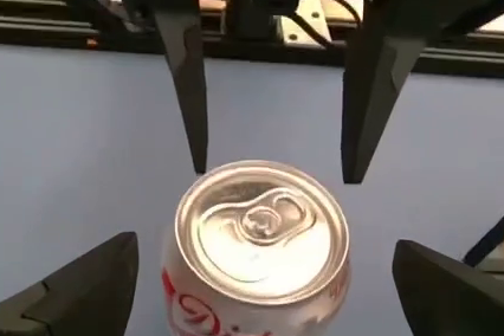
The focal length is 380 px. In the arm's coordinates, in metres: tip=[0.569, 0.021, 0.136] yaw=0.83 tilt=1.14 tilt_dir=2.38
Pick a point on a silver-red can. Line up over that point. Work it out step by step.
Silver-red can: pixel (256, 263)
Where the gripper would land: (268, 270)
Gap right in the picture ≈ -0.004 m
Gap up in the picture ≈ 0.002 m
Picture right, in the arm's axes = (cos(yaw), sin(yaw)) = (cos(0.83), sin(0.83)) = (0.675, 0.738)
Picture up, in the arm's axes = (-sin(yaw), cos(yaw)) = (-0.738, 0.675)
Move = gap right * picture right + gap up * picture up = -0.004 * (0.675, 0.738) + 0.002 * (-0.738, 0.675) = (-0.004, -0.002) m
New position = tip + move = (0.569, 0.021) + (-0.004, -0.002) = (0.565, 0.019) m
Length of the move = sqrt((-0.004)^2 + (-0.002)^2) = 0.004 m
Lined up before moving (within 0.02 m)? 0.004 < 0.02, so yes
